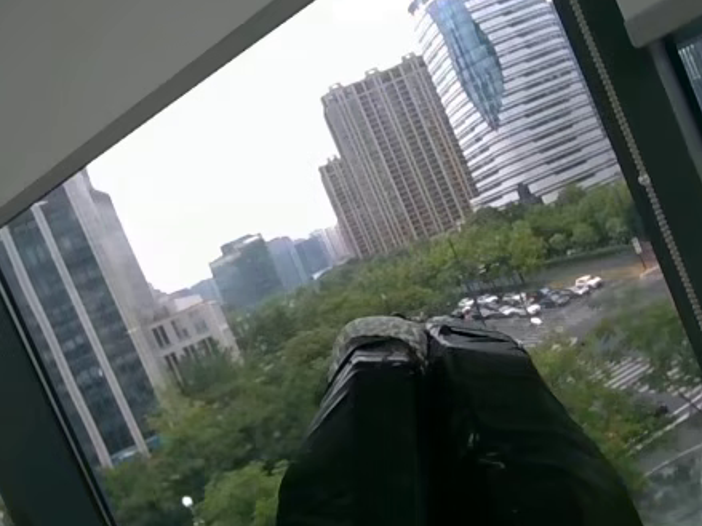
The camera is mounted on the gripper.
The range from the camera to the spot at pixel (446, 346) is 8.1 centimetres.
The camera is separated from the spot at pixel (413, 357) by 8.1 centimetres.
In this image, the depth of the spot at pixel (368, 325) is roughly 9.6 centimetres.
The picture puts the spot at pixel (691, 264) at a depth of 63.4 centimetres.
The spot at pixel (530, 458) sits 6.1 centimetres from the camera.
